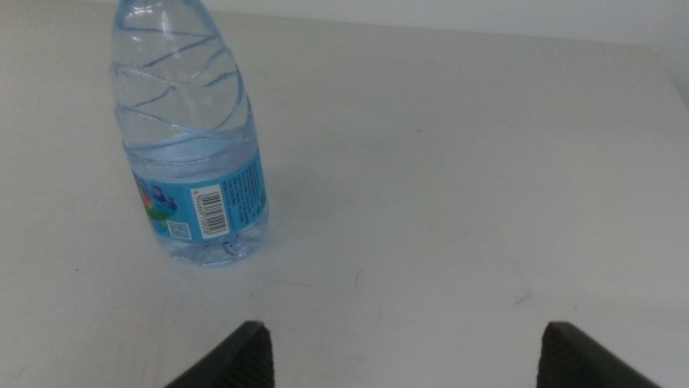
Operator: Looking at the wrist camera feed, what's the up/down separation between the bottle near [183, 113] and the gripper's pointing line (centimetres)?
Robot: up 3.2 cm
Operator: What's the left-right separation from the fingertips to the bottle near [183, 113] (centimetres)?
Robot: left 9.4 cm
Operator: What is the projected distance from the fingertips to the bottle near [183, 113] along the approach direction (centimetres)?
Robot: 13.9 cm
